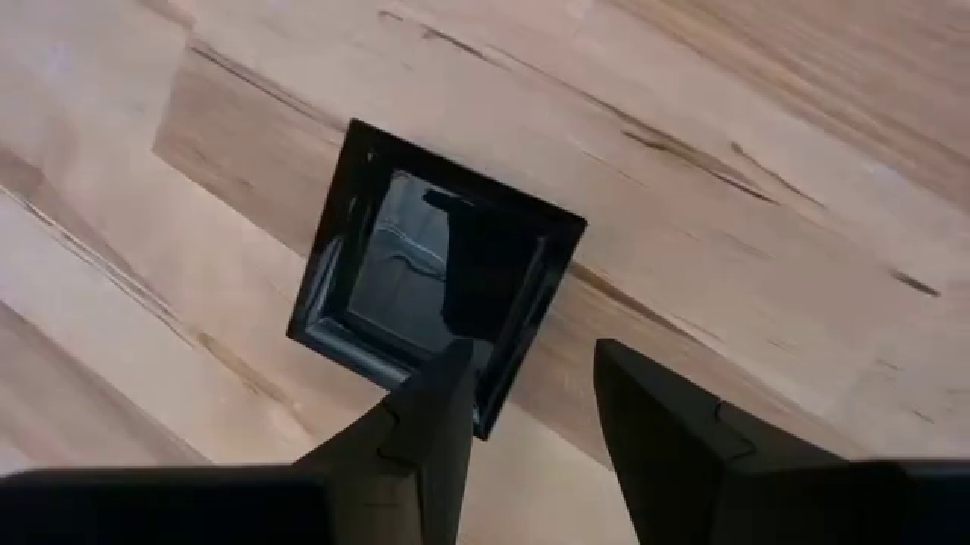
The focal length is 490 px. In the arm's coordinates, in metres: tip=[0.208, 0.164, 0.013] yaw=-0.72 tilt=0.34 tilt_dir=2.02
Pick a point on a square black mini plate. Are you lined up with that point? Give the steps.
Square black mini plate: at (443, 252)
Spot straight below the gripper: (565, 318)
Error right in the image ≈ -0.031 m
Error up in the image ≈ 0.018 m
Image right, in the arm's axes = (cos(yaw), sin(yaw)) = (cos(-0.72), sin(-0.72)) = (0.752, -0.659)
Image up, in the arm's axes = (-sin(yaw), cos(yaw)) = (0.659, 0.752)
Move = error right × image right + error up × image up = -0.031 × (0.752, -0.659) + 0.018 × (0.659, 0.752) = (-0.011, 0.034) m
Goal = tip + move = (0.208, 0.164) + (-0.011, 0.034) = (0.197, 0.198) m
Distance to move = √((-0.011)² + 0.034²) = 0.036 m
Lined up (within 0.02 m)? 0.036 ≥ 0.02, so no
